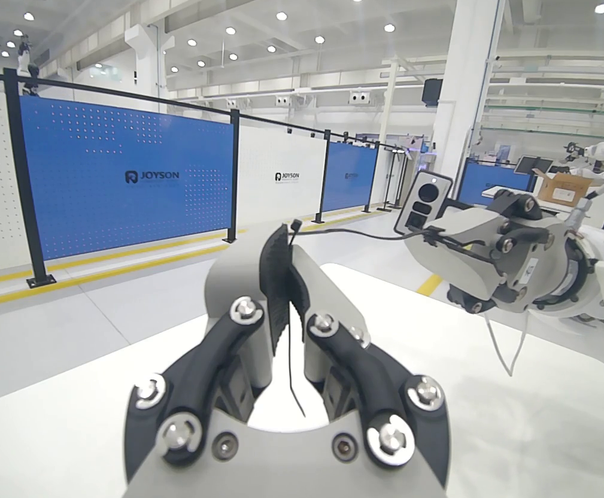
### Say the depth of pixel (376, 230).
roughly 138.9 in

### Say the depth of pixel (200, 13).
roughly 194.9 in

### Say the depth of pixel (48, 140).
roughly 54.0 in

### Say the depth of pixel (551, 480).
roughly 11.0 in

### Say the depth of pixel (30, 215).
roughly 55.0 in

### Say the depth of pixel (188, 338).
roughly 16.8 in

